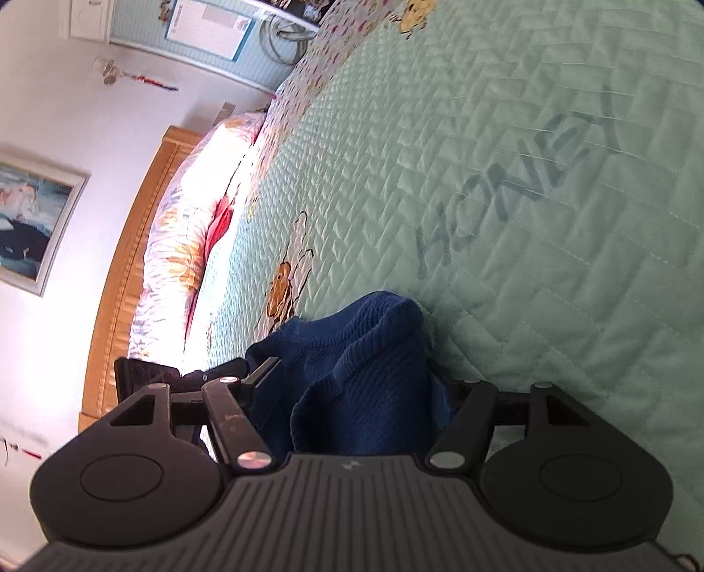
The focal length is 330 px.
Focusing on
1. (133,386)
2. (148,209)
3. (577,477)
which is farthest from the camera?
(148,209)

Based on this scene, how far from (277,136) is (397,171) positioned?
29.08 inches

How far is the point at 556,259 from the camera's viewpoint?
0.333ft

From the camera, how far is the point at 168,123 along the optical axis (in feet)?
5.477

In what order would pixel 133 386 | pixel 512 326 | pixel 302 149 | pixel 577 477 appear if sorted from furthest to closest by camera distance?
pixel 302 149
pixel 133 386
pixel 512 326
pixel 577 477

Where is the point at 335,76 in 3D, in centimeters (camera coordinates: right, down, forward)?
(-3.2, -35.3, 46.9)

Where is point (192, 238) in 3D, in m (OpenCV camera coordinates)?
(-0.621, -0.186, 1.136)

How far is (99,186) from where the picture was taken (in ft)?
4.541

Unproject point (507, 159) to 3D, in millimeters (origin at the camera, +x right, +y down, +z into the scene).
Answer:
(71, -59, 133)

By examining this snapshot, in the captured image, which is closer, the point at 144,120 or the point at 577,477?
the point at 577,477

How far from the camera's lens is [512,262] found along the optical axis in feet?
0.392

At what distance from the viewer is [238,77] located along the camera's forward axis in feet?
6.571

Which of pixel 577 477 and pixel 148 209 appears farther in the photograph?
pixel 148 209

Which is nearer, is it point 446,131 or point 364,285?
point 446,131

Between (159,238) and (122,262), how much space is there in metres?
0.428

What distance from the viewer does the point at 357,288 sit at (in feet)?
0.719

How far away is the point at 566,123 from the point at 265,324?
36.7 cm

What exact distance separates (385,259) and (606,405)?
151 millimetres

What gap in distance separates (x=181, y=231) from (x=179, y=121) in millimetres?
1170

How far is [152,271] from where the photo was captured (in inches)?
42.43

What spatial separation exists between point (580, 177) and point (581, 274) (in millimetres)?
39

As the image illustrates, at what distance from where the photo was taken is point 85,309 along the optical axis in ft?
4.139

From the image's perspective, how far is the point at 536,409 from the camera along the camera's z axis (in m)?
0.069
